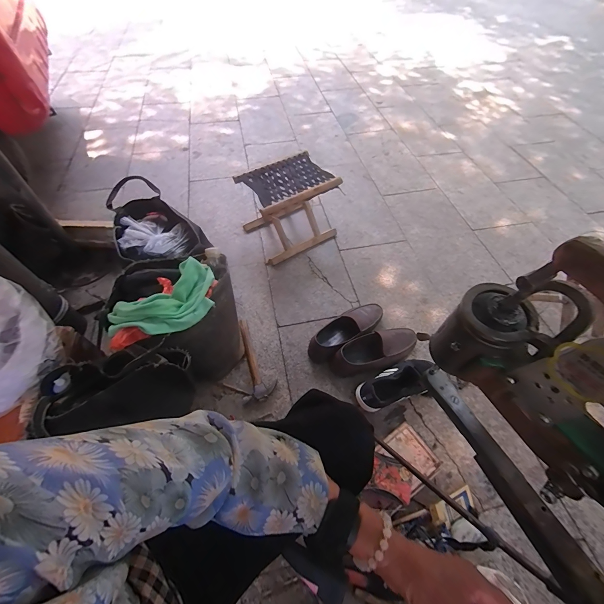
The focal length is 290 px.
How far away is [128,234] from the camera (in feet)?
2.862

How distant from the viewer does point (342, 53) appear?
222.8 cm

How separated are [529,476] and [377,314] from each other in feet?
1.779

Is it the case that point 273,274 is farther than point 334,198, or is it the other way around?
point 334,198

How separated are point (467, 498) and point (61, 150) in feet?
7.502

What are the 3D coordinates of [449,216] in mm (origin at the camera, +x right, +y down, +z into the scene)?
(632, -369, 1227)

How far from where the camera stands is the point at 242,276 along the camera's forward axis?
1.052 m

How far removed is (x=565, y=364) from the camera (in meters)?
0.205

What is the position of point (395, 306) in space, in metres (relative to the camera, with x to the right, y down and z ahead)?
(0.326, 0.015, 0.995)

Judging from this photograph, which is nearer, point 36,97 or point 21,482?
point 21,482

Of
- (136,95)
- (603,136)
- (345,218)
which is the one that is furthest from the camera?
(136,95)

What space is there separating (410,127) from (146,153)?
1.459 meters

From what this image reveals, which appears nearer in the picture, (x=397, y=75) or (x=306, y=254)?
(x=306, y=254)

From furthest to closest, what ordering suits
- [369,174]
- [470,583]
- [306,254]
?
[369,174] → [306,254] → [470,583]

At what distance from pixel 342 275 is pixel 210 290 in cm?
50.9

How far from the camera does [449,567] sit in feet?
0.907

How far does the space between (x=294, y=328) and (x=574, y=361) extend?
77.2 cm

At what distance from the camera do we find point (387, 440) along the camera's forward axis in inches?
28.22

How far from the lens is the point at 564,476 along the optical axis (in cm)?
22.8

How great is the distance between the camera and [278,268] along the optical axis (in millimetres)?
1077

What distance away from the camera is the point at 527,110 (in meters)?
1.742

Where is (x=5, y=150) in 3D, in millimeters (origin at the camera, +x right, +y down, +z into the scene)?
(-1111, -566, 1069)

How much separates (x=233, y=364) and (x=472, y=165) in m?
1.493
